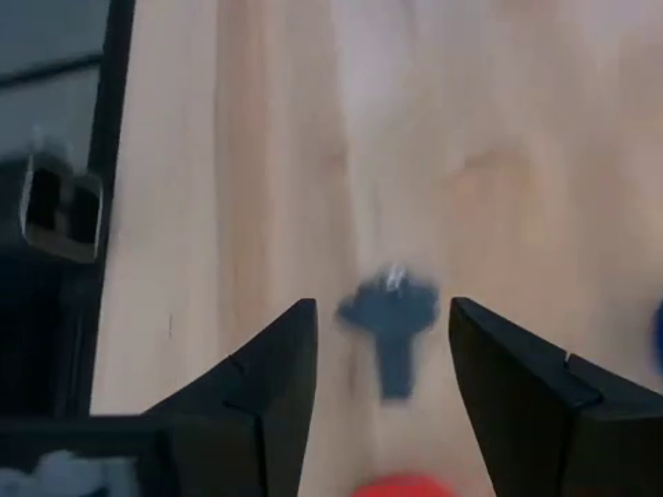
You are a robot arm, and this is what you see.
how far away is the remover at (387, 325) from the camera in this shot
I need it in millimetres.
~166 millimeters.
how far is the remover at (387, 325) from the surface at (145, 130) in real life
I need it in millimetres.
~202 millimeters.
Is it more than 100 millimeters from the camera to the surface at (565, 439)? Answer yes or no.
No.
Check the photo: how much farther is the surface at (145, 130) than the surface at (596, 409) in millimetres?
~219 millimeters.
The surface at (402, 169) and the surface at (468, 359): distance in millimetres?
~143 millimeters.
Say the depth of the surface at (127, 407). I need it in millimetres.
~224 millimeters.
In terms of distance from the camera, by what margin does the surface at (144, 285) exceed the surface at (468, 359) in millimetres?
~144 millimeters.
